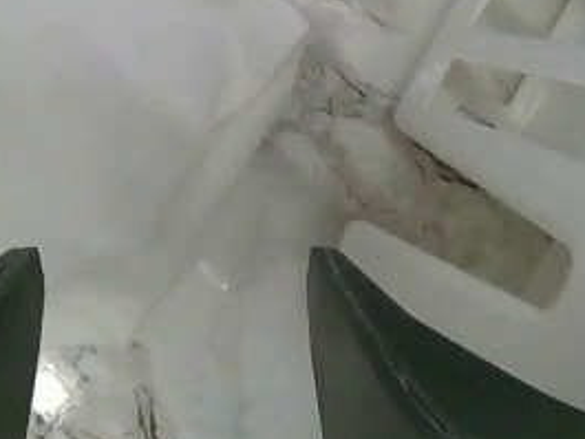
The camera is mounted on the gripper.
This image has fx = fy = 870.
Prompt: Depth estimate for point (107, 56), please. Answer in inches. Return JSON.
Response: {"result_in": 8.5}

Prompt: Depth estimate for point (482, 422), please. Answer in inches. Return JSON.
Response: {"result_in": 3.1}

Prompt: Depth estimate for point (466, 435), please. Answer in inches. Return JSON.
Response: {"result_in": 3.0}

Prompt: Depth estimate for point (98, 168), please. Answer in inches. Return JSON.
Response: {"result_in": 8.8}

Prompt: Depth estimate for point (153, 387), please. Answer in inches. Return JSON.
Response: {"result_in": 9.9}

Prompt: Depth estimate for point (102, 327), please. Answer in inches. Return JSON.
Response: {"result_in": 9.4}

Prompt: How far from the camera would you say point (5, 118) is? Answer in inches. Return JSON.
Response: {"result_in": 8.3}

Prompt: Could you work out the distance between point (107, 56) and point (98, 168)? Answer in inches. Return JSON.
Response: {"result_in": 1.2}

